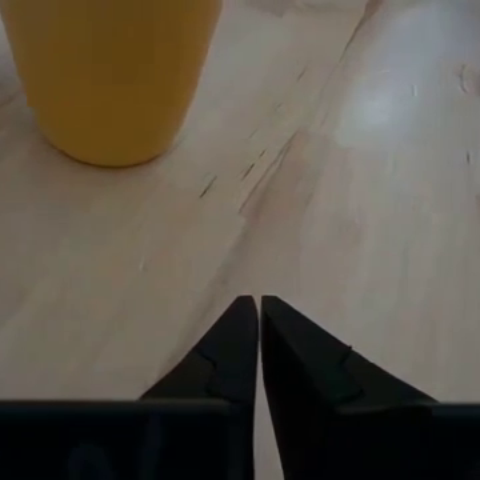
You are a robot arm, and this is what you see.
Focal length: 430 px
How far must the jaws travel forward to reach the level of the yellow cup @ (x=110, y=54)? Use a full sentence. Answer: Measured along the approach axis, the fingertips are short of the yellow cup @ (x=110, y=54) by 4.3 cm.
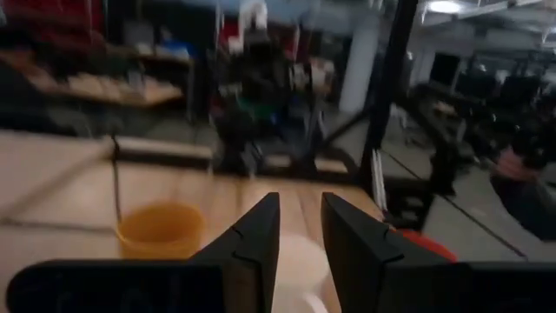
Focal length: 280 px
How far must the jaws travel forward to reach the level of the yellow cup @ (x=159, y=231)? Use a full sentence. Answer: Measured along the approach axis, the fingertips are short of the yellow cup @ (x=159, y=231) by 18.3 cm.
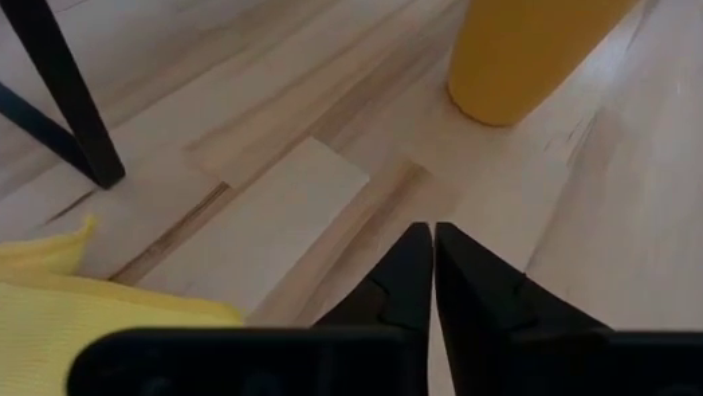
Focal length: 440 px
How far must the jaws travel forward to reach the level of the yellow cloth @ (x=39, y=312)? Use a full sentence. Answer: Measured along the approach axis, the fingertips are short of the yellow cloth @ (x=39, y=312) by 2.1 cm.
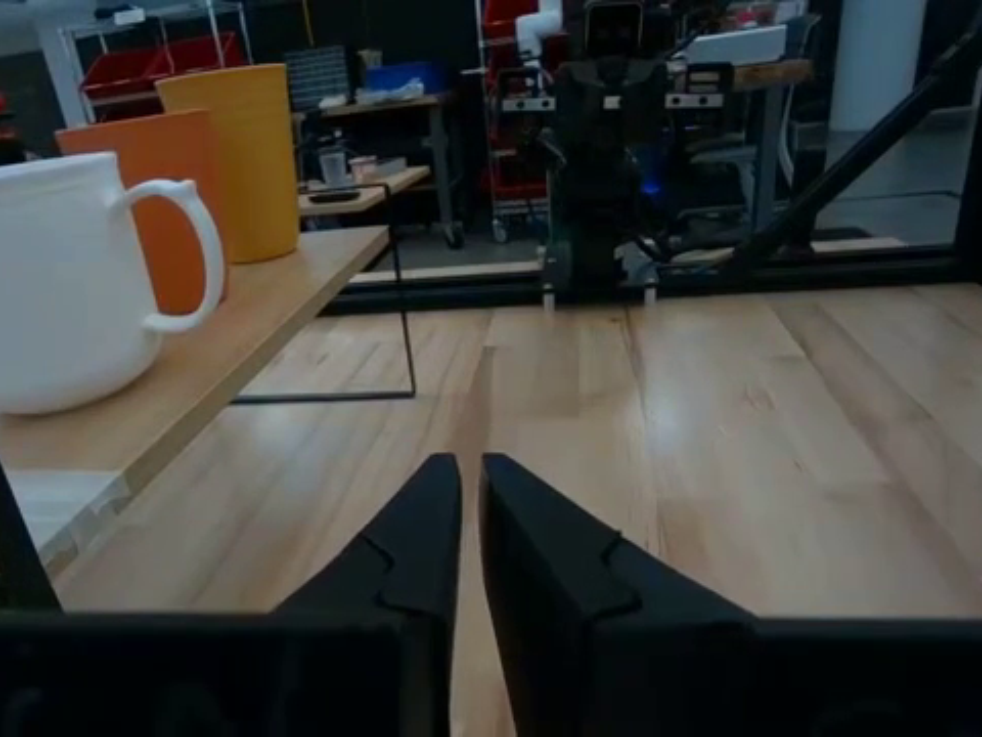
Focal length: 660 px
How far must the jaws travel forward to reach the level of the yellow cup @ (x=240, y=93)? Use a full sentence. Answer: Measured along the approach axis, the fingertips are short of the yellow cup @ (x=240, y=93) by 35.0 cm.
